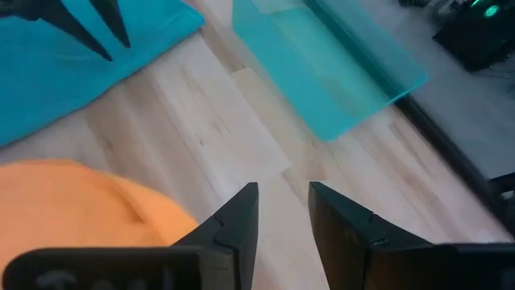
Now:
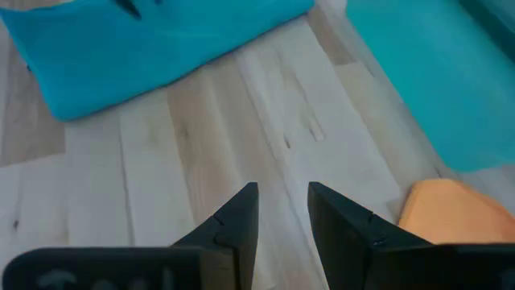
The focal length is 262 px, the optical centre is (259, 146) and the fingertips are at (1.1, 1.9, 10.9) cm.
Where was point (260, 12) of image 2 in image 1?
[159, 32]
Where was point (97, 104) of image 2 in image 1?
[20, 132]
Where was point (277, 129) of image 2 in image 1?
[190, 131]
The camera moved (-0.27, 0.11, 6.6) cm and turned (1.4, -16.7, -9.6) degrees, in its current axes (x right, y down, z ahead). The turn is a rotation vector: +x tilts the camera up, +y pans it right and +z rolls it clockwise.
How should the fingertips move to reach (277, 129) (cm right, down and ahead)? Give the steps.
In image 1: (190, 131)
Lens distortion: small
Without the rotation = (190, 131) rotated by (-1.4, 16.7, 9.6) degrees = (270, 133)
Disparity in x = 270 − 277 = -7 px, too small to triangulate
Depth by eye ≈ 24.3 cm
Right of the camera = (x − centre x) × depth / focal length = (277 − 259) × 24.3 / 262 = 1.7 cm
Down from the camera = (y − centre y) × depth / focal length = (129 − 146) × 24.3 / 262 = -1.6 cm
From the fingertips = (right, down, depth) − fingertips = (1.7, -1.6, 24.3) − (1.1, 1.9, 10.9) = (0.6, -3.5, 13.4) cm
Between the fingers? no
